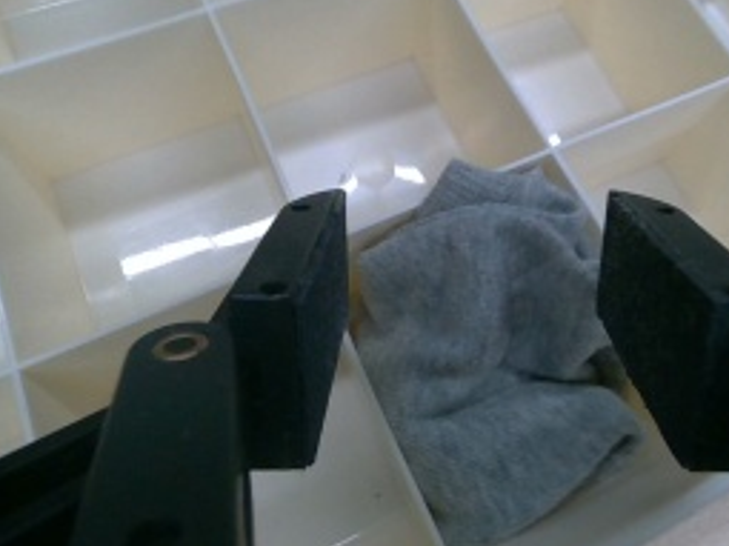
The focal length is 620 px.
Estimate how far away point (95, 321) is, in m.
0.159
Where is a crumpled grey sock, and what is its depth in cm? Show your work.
Position in the image: (498, 335)
Opposite edges: (432, 194), (568, 496)
Span in pixels = √((568 - 432)² + (496 - 194)²) = 331 px
Real span ≈ 6.2 cm
Distance = focal length · real span / span in pixels = 620 · 6.2 / 331 = 11.6 cm
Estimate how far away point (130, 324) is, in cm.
11.4
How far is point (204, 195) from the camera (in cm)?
17.5
